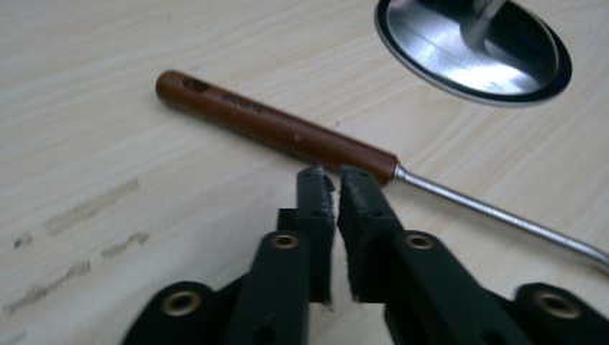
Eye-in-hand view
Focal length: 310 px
- breadth of the brown wooden handle (centimetres): 1.7
- the brown wooden handle seen at (x=260, y=122)–the thin steel shaft seen at (x=582, y=247) distance (centimetres): 16.4
- distance from camera to the thin steel shaft seen at (x=582, y=247) (centimetres): 14.6
